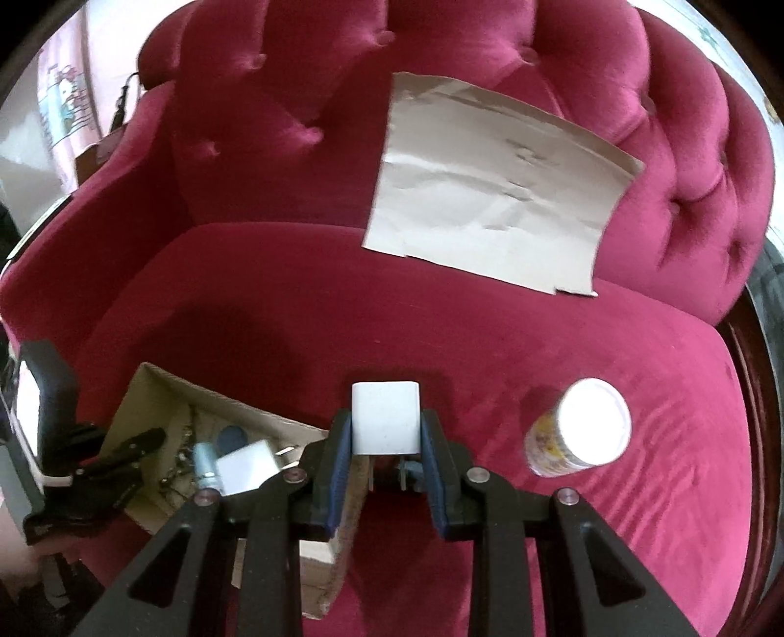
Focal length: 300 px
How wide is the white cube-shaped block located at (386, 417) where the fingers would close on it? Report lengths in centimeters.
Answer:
2.7 cm
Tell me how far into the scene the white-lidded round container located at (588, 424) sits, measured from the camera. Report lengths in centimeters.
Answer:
16.2 cm
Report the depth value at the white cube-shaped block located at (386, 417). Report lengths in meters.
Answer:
0.114 m
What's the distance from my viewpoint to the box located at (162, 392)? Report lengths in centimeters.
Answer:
22.5 cm
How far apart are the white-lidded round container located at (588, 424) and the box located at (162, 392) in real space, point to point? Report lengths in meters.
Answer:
0.354 m
